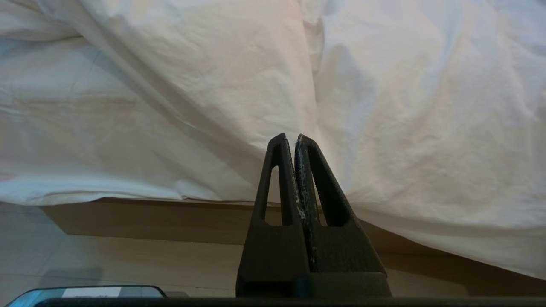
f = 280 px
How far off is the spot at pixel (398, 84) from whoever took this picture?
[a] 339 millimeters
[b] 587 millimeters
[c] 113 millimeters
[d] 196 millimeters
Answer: [a] 339 millimeters
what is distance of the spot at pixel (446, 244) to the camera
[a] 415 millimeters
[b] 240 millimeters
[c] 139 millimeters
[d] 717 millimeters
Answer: [a] 415 millimeters
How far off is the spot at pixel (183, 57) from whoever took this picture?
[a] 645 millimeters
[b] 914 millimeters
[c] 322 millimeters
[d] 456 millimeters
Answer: [c] 322 millimeters
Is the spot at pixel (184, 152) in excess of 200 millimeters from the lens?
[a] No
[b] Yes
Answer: [b] Yes
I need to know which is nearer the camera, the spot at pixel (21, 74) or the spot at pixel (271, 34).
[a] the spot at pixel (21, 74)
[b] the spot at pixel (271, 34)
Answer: [b] the spot at pixel (271, 34)
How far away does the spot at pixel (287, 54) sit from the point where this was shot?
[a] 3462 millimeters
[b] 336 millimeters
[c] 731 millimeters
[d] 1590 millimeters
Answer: [b] 336 millimeters
